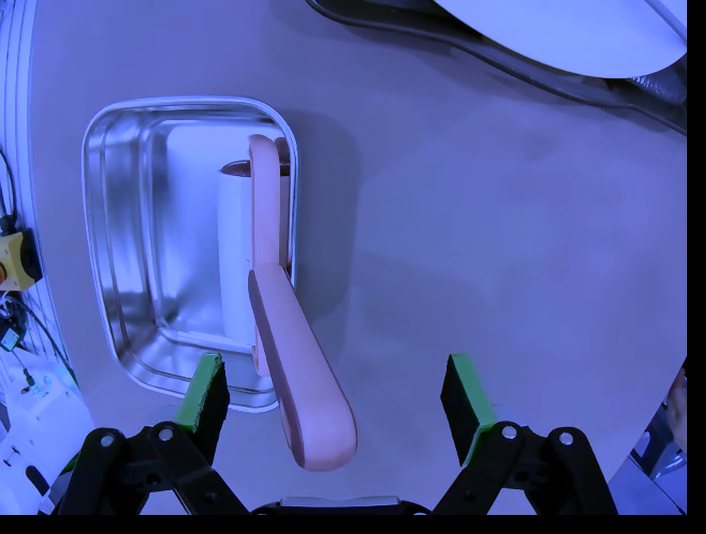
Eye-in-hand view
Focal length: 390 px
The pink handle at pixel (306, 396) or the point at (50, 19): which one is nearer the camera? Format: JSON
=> {"estimate": "pink handle at pixel (306, 396)"}
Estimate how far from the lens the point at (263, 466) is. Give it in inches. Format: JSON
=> {"estimate_in": 13.2}
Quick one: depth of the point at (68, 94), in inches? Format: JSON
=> {"estimate_in": 8.6}
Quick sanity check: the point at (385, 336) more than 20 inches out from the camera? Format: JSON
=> {"estimate": false}
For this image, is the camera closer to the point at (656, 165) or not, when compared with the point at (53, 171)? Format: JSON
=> {"estimate": true}
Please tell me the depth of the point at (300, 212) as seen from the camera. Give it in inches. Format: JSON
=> {"estimate_in": 9.5}
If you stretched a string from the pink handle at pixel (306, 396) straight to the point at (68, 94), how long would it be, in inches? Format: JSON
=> {"estimate_in": 10.9}
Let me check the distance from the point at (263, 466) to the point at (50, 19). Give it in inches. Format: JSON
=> {"estimate_in": 17.1}
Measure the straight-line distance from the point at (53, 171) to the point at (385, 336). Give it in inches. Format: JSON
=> {"estimate_in": 11.3}
